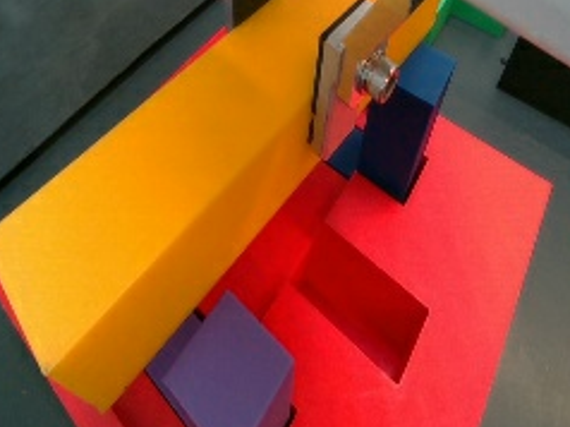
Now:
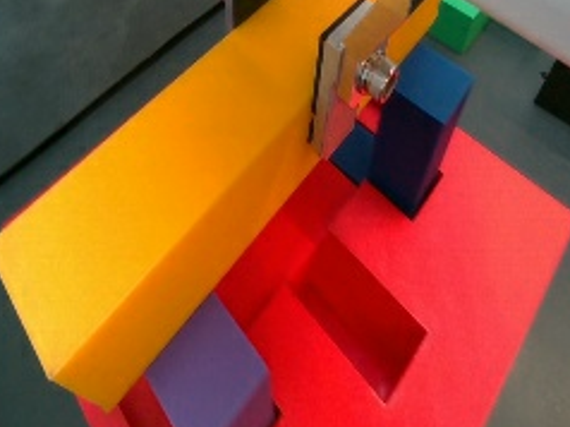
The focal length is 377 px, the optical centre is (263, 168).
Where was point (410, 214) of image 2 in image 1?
[401, 199]
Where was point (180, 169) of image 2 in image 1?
[198, 162]
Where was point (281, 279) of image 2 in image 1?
[281, 278]
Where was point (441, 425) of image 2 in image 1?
[452, 397]
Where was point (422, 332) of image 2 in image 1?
[424, 310]
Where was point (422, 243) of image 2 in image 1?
[416, 225]
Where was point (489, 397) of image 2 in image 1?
[493, 362]
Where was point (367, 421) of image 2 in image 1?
[382, 404]
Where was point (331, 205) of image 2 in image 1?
[324, 199]
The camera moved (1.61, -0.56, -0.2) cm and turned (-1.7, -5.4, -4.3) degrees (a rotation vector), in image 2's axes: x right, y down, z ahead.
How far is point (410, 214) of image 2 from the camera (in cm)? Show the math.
In image 1: (401, 199)
Lens distortion: small, but non-square pixels can throw off triangulation
Depth by eye ~ 20.8 cm
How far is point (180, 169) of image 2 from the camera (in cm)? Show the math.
In image 1: (198, 162)
Lens distortion: small
With the camera's turn undone = (198, 162) rotated by (1.7, 5.4, 4.3) degrees = (235, 147)
Disparity in x = 235 - 180 = 55 px
Pixels from centre = 235 - 263 = -28 px
Depth = (focal length * move right - pixels from centre * move ahead) / disparity = (377 * 1.61 - (-28) * (-0.2)) / 55 = (606.97 - 5.6) / 55 = 601.37 / 55 = 10.9 cm
